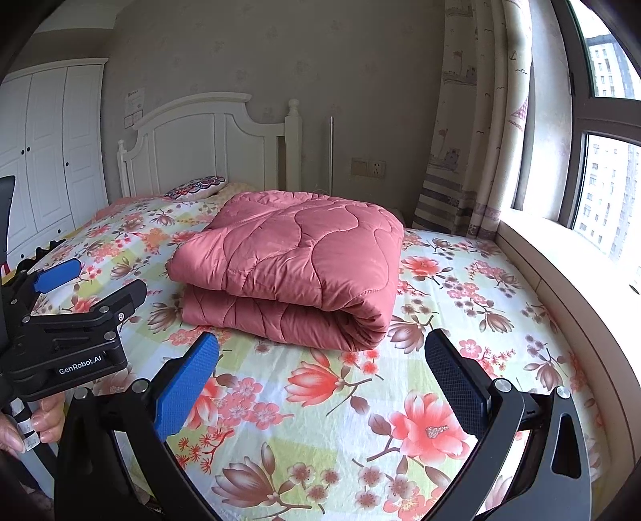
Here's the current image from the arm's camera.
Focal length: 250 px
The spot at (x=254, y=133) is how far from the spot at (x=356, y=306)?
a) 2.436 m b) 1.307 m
b) 1.307 m
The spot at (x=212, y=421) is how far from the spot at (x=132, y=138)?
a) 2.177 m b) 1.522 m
a) 2.177 m
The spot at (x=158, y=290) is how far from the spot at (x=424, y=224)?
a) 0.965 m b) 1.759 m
a) 0.965 m
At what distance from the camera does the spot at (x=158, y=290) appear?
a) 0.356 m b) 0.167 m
a) 0.356 m
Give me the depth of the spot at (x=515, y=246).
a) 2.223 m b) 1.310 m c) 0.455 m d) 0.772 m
c) 0.455 m
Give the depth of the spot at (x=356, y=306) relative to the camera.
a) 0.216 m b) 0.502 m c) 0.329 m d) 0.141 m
a) 0.216 m
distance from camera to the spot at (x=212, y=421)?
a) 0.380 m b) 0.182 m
b) 0.182 m
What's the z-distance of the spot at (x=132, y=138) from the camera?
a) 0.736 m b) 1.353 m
b) 1.353 m
